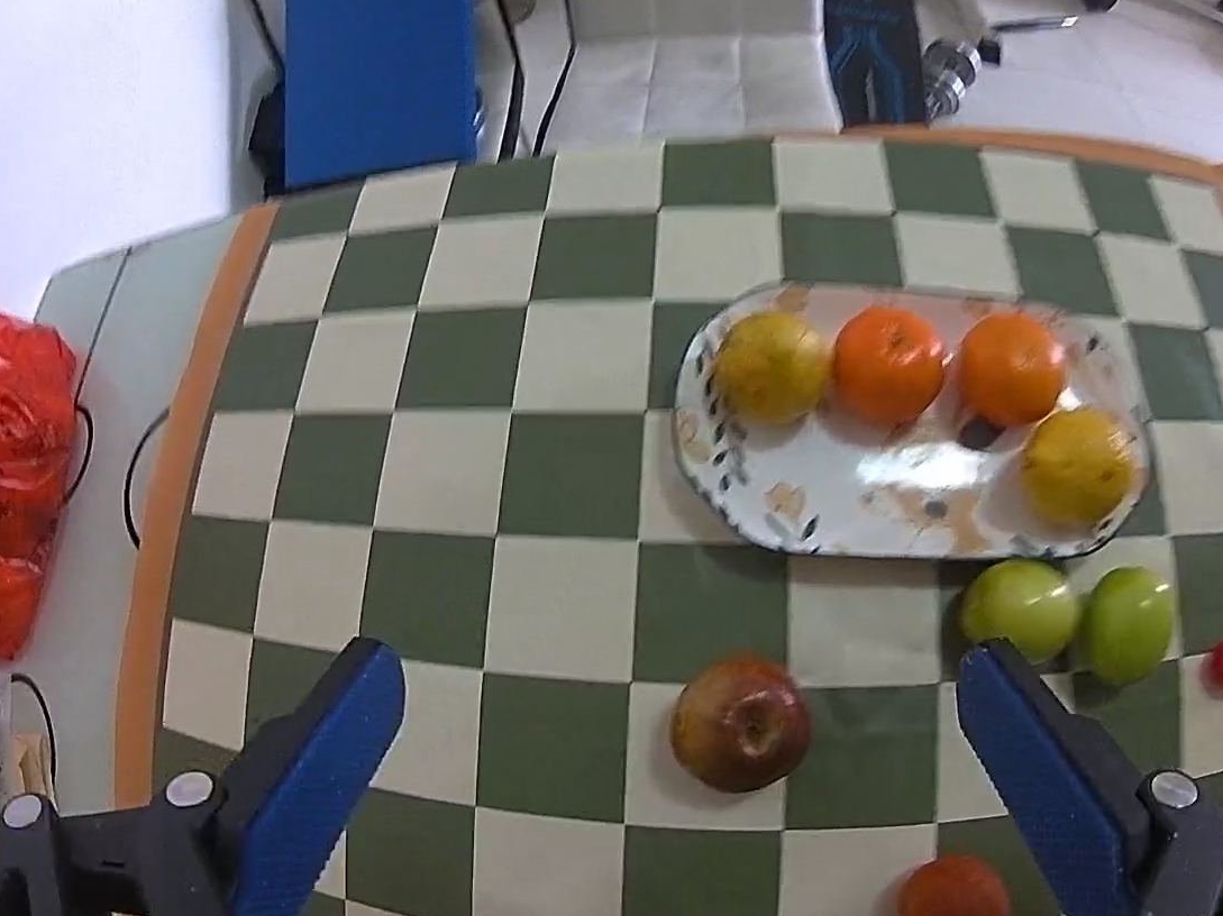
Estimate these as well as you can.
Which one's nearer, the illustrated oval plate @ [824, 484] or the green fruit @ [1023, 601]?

The green fruit.

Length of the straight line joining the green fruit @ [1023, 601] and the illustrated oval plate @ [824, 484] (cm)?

Approximately 12.1 centimetres.

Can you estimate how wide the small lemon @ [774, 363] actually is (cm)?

Approximately 5.7 centimetres.

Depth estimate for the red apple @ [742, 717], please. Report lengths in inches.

Approximately 10.8 inches.

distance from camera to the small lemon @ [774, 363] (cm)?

Approximately 33.2 centimetres.

